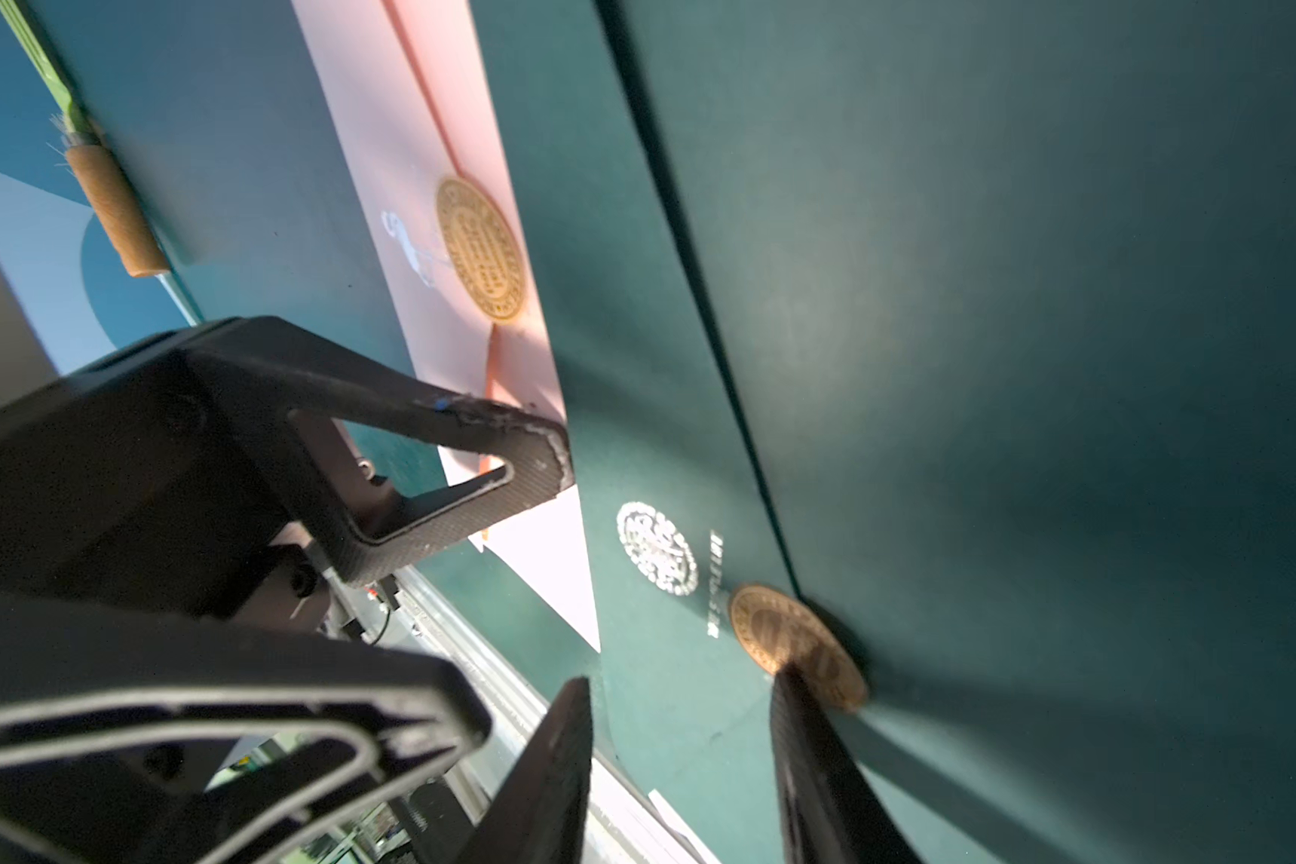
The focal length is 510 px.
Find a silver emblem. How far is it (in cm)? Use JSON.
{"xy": [655, 544], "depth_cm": 9.9}
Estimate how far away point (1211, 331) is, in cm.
3.7
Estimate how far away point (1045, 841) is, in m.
0.069
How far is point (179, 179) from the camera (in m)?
0.249
